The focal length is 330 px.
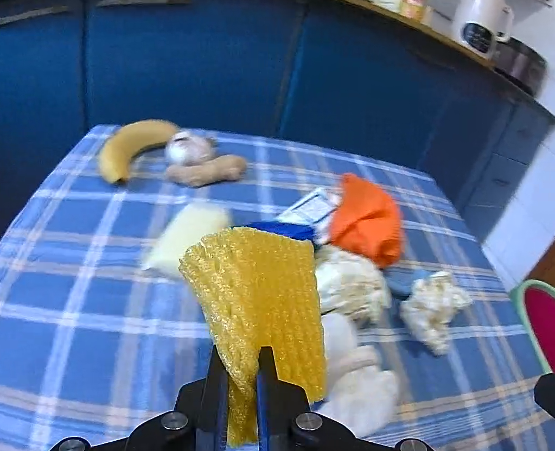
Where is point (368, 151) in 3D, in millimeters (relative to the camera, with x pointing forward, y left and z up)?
(822, -233, 192)

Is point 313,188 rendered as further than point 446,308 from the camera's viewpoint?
Yes

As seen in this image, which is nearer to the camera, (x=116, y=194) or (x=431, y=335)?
(x=431, y=335)

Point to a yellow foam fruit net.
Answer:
(260, 299)

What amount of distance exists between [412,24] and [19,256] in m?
0.801

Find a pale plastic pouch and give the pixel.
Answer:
(188, 236)

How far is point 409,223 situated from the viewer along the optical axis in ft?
1.287

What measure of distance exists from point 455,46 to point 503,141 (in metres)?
0.513

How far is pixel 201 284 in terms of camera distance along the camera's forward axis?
0.107m

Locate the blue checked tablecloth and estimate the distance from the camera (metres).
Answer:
(63,331), 0.186 metres

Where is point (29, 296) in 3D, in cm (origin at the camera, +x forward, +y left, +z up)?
(19.7, 18.6, -4.8)

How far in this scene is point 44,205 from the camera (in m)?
0.280

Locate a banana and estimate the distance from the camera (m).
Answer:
[131, 150], 0.358 m

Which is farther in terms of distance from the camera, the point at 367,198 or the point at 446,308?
the point at 367,198

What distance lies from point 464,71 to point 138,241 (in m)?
0.906

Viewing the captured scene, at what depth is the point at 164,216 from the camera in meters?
0.303

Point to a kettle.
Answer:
[481,13]

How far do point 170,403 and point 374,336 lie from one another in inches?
6.34

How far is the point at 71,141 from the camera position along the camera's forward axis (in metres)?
0.528

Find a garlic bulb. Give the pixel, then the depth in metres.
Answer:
(188,147), 0.362 metres

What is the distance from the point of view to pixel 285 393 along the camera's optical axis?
0.289 ft

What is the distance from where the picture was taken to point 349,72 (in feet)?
2.149

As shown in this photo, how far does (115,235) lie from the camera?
27.0cm
